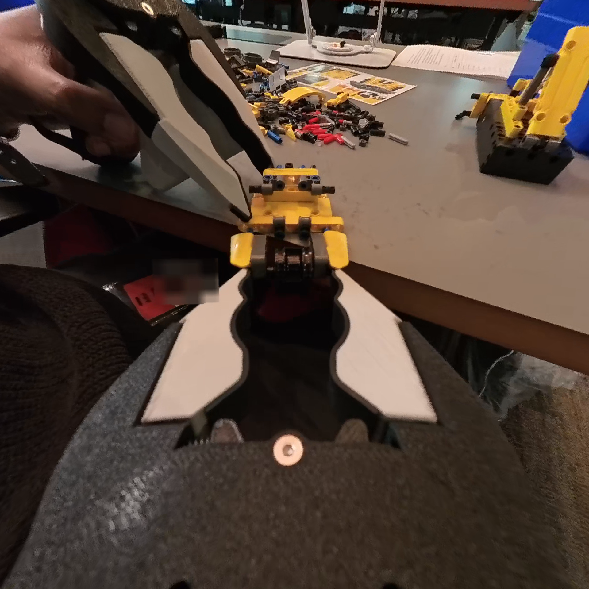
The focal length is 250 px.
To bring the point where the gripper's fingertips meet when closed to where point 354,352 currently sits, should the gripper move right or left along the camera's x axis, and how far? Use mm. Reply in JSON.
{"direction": "right", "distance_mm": 20}

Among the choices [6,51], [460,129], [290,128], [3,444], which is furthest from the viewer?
[460,129]

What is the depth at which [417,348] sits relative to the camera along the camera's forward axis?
3.24 inches

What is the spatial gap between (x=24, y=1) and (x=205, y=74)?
0.49 m

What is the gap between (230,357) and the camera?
0.08 metres

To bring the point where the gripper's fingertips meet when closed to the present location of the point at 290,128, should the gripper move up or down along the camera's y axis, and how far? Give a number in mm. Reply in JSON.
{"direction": "up", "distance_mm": 158}

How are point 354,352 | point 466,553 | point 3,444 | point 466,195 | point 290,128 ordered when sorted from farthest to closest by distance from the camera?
point 290,128
point 466,195
point 3,444
point 354,352
point 466,553

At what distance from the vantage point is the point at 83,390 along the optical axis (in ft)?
0.44

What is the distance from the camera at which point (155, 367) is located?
0.247 ft

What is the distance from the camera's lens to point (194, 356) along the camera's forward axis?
79 mm

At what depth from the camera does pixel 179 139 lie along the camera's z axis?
5.11 inches

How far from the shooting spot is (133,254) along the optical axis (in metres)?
0.26

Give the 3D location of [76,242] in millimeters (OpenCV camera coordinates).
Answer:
(-277, -66, 314)

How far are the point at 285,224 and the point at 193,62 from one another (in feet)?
0.36

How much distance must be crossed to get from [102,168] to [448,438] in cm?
29.2

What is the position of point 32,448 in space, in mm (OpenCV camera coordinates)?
(-117, 69, 110)

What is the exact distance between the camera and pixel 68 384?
0.14 metres

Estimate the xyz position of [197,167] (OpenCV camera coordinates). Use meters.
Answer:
(-0.054, -0.070, 0.137)

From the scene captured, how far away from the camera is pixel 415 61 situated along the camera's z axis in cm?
48.9

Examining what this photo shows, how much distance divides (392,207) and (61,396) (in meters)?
0.24

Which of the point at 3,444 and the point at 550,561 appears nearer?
the point at 550,561

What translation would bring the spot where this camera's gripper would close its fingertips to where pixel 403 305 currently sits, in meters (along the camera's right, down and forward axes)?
(0.070, 0.022, 0.006)

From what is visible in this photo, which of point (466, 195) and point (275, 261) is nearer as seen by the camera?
point (275, 261)

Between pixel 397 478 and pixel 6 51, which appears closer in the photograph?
pixel 397 478

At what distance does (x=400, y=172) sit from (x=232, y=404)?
0.24 meters

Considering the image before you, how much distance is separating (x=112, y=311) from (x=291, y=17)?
226.0 centimetres

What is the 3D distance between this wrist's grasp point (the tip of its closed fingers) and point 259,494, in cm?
11.9
